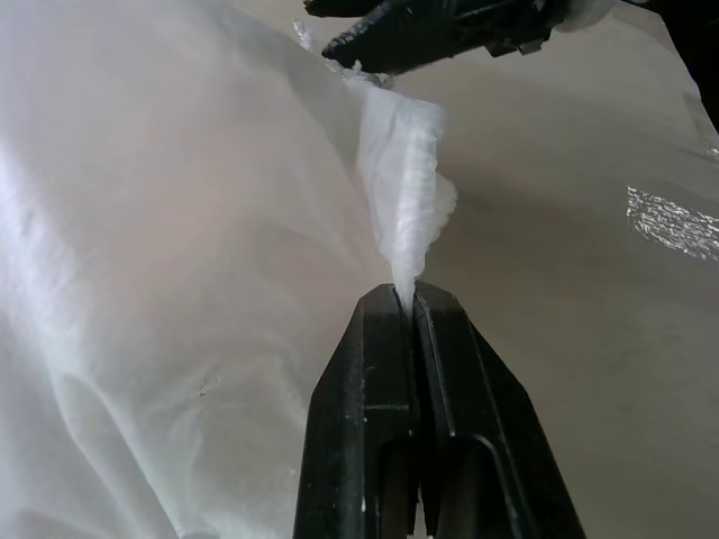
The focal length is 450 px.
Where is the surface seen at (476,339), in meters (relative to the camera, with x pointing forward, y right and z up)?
(0.071, 0.019, -0.011)

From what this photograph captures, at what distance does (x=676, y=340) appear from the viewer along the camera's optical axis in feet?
0.627

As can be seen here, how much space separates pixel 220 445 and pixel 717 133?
40.4 centimetres

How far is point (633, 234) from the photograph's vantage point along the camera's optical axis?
9.24 inches

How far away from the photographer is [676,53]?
1.377 feet

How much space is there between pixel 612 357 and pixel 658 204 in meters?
0.133

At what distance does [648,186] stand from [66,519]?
314 mm

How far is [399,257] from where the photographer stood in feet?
0.287

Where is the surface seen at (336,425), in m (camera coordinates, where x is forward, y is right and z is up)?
(0.060, -0.003, -0.021)

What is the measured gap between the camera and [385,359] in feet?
0.219

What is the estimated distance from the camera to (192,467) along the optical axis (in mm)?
92

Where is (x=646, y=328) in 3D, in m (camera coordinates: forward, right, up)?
(0.192, 0.125, -0.025)

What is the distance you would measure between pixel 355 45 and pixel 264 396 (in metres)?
0.113

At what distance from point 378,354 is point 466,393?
0.048ft

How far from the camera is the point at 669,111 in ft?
1.086

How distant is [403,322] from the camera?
0.076 metres

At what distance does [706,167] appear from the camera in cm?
29.6
